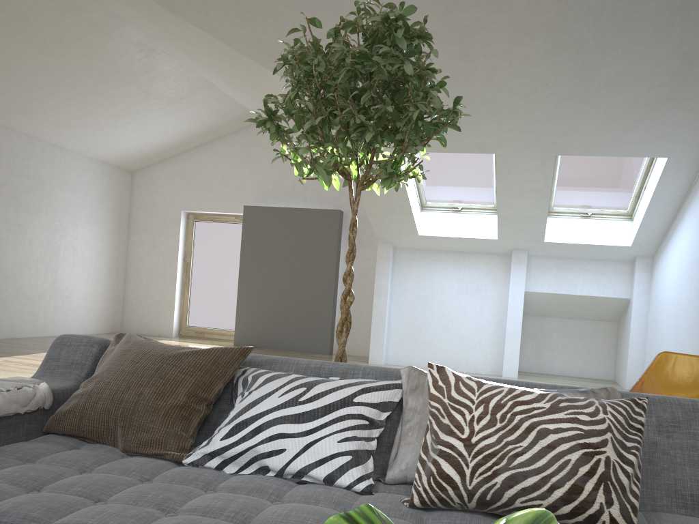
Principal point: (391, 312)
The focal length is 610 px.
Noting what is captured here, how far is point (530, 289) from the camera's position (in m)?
8.19

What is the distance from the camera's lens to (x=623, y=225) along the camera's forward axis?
7.57 metres

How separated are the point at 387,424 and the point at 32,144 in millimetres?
8567

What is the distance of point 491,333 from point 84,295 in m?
6.34

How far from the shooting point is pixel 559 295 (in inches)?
321

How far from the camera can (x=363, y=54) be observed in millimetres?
1971

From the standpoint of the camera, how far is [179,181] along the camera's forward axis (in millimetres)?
10247

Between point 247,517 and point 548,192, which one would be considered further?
point 548,192

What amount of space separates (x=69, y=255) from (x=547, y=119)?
7.30 m

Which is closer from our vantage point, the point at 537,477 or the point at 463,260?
the point at 537,477

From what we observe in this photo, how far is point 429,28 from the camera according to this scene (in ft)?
15.8

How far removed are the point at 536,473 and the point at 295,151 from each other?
58.4 inches

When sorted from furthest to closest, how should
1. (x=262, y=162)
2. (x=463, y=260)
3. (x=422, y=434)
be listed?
(x=262, y=162) > (x=463, y=260) > (x=422, y=434)

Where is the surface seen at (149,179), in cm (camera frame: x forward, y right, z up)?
(1037, -415, 228)

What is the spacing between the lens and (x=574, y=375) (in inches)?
350

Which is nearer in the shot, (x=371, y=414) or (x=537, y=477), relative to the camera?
(x=537, y=477)

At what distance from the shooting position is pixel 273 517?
131 cm

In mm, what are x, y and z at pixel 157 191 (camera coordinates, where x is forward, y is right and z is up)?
(10331, -3992, 2062)

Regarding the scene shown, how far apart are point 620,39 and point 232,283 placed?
7346 millimetres

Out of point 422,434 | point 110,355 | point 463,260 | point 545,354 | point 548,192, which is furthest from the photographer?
point 545,354

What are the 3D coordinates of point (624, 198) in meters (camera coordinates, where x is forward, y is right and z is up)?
(7.29, 2.80, 1.36)

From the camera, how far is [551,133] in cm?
578

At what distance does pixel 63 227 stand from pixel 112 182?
4.38ft
